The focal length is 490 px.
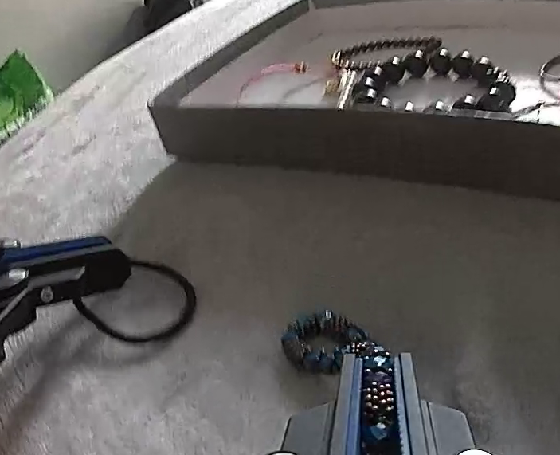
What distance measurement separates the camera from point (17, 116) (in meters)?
1.206

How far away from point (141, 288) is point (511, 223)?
0.155 meters

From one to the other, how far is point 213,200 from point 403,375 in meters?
0.161

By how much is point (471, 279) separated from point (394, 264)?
29 millimetres

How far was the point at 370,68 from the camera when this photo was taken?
29.8 centimetres

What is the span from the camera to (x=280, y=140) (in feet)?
0.753

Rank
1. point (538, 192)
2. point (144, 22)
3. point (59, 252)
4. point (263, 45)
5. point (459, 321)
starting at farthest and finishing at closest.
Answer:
point (144, 22)
point (263, 45)
point (59, 252)
point (538, 192)
point (459, 321)

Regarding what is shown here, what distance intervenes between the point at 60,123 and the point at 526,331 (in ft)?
1.535

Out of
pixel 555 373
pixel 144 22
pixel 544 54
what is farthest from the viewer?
pixel 144 22

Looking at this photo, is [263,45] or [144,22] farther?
[144,22]

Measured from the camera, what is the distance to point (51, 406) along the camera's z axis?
16.2 cm

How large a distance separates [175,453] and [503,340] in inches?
4.15

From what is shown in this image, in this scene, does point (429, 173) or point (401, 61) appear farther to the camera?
point (401, 61)

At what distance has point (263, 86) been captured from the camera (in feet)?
1.101

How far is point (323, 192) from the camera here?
0.219 meters

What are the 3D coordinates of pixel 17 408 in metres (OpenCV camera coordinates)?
(-0.110, 0.069, 0.168)

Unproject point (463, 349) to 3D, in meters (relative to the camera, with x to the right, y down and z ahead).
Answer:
(0.054, 0.037, 0.137)

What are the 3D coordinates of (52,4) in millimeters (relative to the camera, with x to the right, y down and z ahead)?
(-751, -701, 1331)

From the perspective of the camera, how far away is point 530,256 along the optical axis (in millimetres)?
153

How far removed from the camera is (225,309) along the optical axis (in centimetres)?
18.3

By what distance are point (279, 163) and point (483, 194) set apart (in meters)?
0.103

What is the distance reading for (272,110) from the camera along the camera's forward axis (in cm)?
21.7

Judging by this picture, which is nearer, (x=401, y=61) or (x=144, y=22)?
(x=401, y=61)
